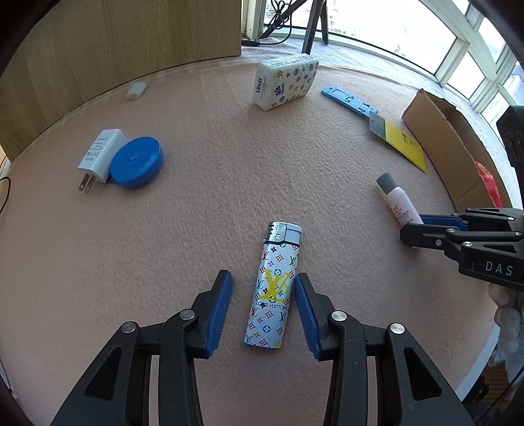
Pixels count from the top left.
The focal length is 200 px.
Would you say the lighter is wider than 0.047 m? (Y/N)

N

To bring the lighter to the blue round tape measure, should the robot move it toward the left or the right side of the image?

left

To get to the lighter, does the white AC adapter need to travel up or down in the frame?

down

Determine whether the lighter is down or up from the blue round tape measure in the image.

down

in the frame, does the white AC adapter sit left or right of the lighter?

left

